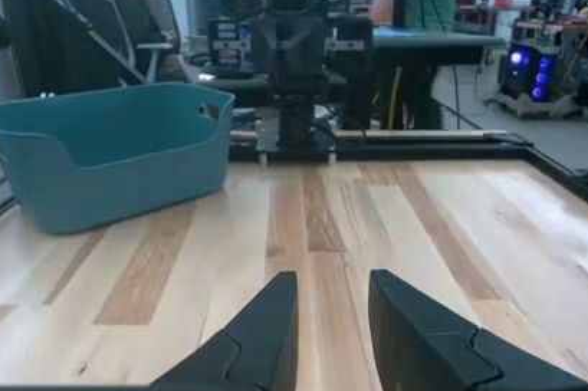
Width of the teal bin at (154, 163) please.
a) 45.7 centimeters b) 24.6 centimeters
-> b)
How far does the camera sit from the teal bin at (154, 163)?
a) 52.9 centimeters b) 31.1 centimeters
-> a)
